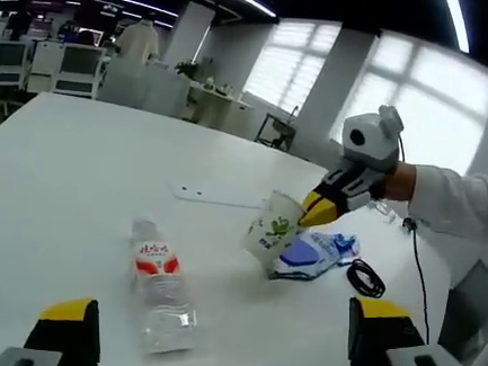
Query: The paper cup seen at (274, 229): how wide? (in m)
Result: I'd say 0.054 m.
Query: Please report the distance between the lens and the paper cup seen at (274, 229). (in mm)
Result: The paper cup seen at (274, 229) sits about 292 mm away.
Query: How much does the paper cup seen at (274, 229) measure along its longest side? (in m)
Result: 0.090 m, roughly.
